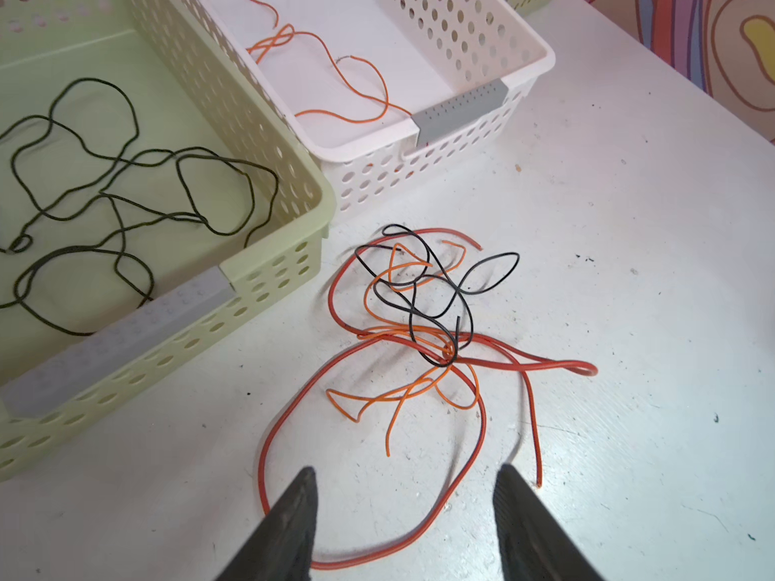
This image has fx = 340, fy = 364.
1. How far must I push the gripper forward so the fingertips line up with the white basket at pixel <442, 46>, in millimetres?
332 millimetres more.
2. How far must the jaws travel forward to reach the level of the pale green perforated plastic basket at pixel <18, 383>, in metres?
About 0.033 metres.
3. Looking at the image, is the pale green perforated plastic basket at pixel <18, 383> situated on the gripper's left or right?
From what I can see, left.
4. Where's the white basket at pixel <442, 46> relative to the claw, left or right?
The answer is right.
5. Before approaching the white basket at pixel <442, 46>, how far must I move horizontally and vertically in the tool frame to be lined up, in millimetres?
Go 39 millimetres to the right and 143 millimetres up.
